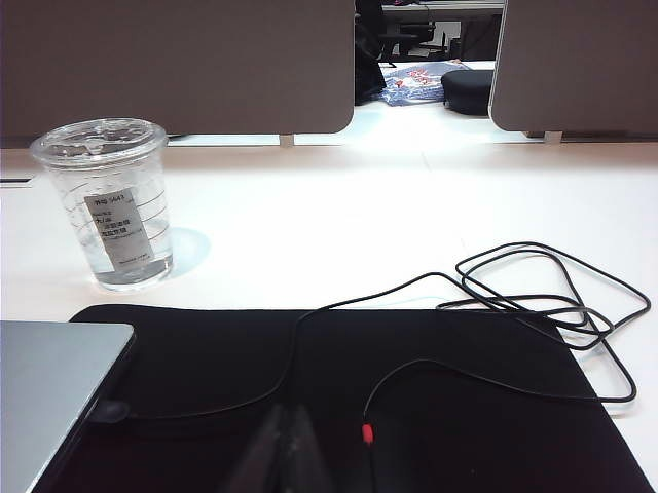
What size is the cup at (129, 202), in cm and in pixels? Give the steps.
Actual span ≈ 13.6 cm
Edges: (87, 121), (166, 273)
Span in the image = √((166 - 87)² + (273 - 121)²) = 171 px
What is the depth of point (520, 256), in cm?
42.9
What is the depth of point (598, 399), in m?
0.274
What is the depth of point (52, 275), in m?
0.413
